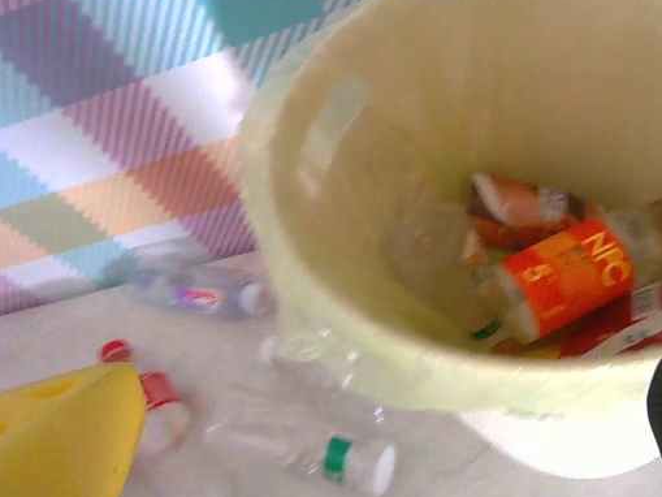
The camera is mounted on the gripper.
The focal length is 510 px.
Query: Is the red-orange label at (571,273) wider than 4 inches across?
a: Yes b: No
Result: b: No
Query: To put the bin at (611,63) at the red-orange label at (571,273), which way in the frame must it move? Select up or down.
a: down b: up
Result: a: down
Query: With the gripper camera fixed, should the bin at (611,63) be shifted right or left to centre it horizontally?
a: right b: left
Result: b: left
